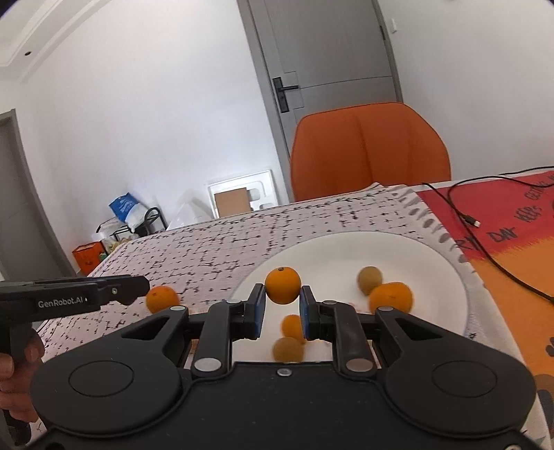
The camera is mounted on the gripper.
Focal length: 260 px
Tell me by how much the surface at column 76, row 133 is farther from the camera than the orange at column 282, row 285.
145.1 cm
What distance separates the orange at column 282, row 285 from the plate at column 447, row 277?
15.1 cm
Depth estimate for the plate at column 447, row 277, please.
18.8 cm
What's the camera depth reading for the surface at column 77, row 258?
198.6 cm
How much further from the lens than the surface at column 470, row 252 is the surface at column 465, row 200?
10.9 cm
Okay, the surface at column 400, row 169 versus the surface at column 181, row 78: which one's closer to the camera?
the surface at column 400, row 169
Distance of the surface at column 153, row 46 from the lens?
131.2 cm
